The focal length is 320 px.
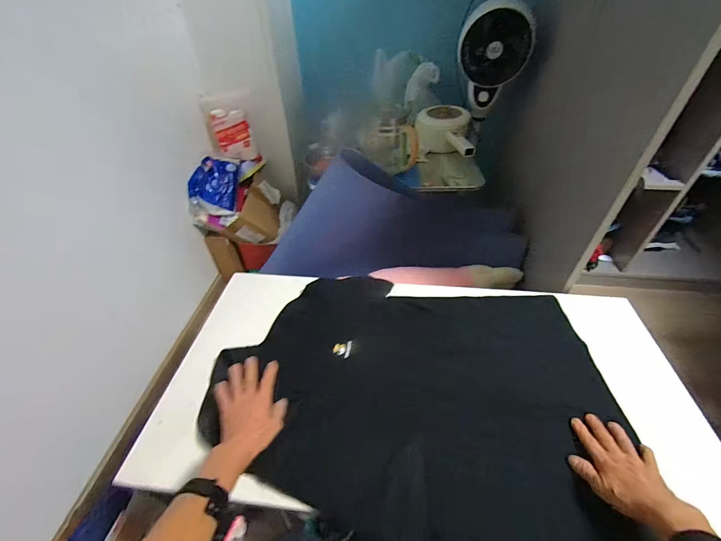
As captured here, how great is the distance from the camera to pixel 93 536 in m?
0.705

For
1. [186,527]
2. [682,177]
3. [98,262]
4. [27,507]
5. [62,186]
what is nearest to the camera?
[186,527]

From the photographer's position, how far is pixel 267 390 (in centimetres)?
56.3

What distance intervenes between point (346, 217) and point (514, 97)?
0.733 m

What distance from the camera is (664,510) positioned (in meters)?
0.397

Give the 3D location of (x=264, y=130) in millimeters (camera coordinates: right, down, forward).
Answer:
(-381, -557, 1278)

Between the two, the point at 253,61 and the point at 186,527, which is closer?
the point at 186,527

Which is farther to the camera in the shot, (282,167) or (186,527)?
(282,167)

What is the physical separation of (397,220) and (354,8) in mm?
841

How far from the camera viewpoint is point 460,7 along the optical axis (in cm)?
109.9

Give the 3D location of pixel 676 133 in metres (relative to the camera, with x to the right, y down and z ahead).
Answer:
(1.088, -0.471, 1.106)

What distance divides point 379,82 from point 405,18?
22.2 cm

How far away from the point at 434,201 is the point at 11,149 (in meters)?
0.953

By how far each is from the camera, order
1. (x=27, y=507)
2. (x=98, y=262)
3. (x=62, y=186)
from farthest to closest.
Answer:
1. (x=27, y=507)
2. (x=98, y=262)
3. (x=62, y=186)

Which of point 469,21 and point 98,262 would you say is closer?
point 98,262

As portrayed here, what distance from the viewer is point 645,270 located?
1.522 m

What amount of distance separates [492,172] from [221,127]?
1056 millimetres

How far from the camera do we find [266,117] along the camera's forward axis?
1.257m

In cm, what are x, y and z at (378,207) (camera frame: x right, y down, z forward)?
(5.6, -20.0, 102.4)

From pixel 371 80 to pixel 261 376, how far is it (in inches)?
47.60

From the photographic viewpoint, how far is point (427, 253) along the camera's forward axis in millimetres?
1163

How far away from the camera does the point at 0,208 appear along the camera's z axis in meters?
0.424

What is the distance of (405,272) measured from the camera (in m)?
1.046
